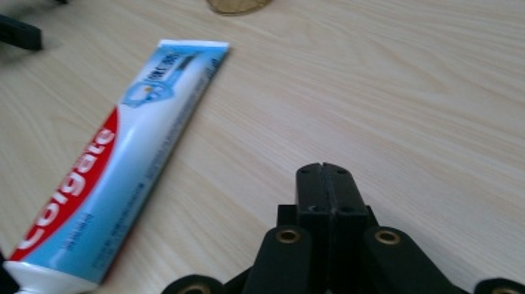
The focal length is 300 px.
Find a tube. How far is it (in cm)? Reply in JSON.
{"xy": [117, 171], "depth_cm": 15.6}
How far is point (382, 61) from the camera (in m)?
0.203
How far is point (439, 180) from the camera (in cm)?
15.3
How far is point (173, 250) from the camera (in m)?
0.157
